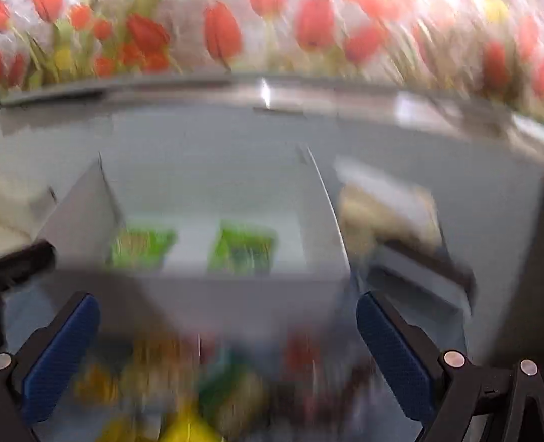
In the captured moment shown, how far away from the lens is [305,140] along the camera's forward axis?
508 millimetres

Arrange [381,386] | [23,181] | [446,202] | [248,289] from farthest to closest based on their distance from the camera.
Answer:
[23,181] > [446,202] > [381,386] > [248,289]

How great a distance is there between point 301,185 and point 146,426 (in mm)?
335

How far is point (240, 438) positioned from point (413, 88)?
520 mm

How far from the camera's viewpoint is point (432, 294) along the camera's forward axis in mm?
304

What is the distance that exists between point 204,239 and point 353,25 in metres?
0.393

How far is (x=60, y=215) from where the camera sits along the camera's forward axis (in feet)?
0.955

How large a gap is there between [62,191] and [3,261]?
0.738 meters

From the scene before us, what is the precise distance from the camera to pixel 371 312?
0.103 meters

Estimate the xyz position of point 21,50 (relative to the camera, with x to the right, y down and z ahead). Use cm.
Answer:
(-52.5, -36.9, 42.3)

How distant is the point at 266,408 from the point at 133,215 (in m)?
0.319

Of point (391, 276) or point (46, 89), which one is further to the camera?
point (46, 89)

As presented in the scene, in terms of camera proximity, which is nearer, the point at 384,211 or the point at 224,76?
the point at 384,211

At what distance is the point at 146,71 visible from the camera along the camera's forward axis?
17.95 inches

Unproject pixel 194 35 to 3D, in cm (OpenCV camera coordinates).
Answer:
(-11.4, -29.4, 41.4)

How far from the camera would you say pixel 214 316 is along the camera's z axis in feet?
0.826

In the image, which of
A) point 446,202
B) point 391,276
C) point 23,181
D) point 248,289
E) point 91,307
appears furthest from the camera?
point 23,181

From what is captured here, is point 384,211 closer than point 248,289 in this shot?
No

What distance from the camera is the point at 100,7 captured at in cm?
38.2

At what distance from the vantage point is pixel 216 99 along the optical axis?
1.570 feet

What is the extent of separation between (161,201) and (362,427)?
37.3cm

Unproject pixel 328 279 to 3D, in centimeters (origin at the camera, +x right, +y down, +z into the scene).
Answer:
(4.4, 4.5, 23.5)

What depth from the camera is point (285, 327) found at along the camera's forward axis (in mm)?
264
